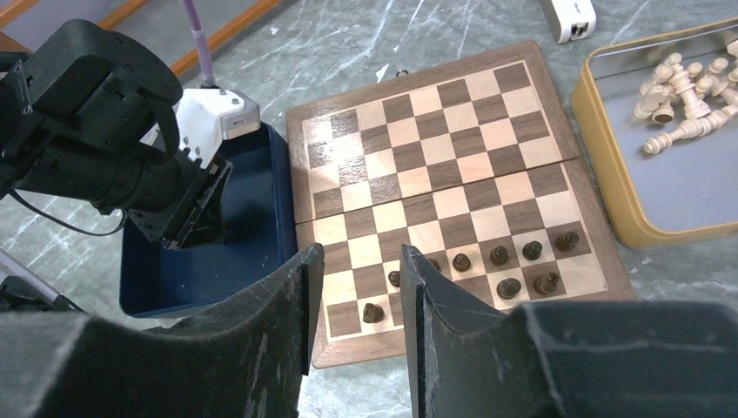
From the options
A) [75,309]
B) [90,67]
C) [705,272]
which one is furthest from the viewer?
[75,309]

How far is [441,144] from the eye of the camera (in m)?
0.388

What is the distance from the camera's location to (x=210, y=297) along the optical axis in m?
0.420

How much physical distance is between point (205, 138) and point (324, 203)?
13.0 centimetres

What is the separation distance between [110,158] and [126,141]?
0.030 m

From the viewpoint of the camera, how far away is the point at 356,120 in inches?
16.51

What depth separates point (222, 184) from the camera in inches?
14.33

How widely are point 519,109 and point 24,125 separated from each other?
39.1cm

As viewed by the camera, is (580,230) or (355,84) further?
(355,84)

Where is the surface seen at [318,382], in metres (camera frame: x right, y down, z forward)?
(-0.057, 0.173, 0.371)

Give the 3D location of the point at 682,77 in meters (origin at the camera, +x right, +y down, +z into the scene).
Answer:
(0.286, -0.121, 0.348)

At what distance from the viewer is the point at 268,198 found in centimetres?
44.1

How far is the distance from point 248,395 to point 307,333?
0.057 meters

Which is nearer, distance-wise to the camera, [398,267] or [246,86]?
[398,267]

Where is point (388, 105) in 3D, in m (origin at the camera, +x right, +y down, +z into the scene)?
(0.014, -0.112, 0.416)

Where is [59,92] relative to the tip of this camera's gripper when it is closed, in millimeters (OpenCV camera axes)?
(-182, -87, 73)

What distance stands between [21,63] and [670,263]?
51.6 centimetres

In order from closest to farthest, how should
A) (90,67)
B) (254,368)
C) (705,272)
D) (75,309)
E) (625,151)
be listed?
(254,368)
(90,67)
(705,272)
(625,151)
(75,309)

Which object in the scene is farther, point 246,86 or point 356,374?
point 246,86

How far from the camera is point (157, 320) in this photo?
0.426 metres

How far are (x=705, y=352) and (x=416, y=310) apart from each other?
6.6cm

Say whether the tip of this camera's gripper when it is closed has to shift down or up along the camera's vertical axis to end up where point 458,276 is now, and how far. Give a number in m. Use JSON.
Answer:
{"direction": "down", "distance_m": 0.045}

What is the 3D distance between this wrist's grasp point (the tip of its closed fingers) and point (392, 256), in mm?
219

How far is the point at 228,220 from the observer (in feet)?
1.460

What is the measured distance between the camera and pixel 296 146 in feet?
1.399

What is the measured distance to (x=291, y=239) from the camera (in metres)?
0.382

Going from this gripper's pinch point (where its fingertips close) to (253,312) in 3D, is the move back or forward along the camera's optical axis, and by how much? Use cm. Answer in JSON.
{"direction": "back", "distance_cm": 6.8}
